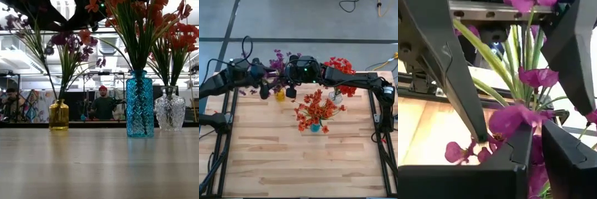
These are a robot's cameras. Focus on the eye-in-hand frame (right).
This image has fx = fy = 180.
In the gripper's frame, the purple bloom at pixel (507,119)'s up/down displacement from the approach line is 0.3 inches up.
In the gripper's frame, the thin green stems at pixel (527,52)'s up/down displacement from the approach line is 1.5 inches up.
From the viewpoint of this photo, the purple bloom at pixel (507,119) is 4.1 inches away.
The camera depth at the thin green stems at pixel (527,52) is 5.7 inches.
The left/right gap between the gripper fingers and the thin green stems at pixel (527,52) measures 0.3 inches to the left.
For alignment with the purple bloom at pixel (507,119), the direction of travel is left.
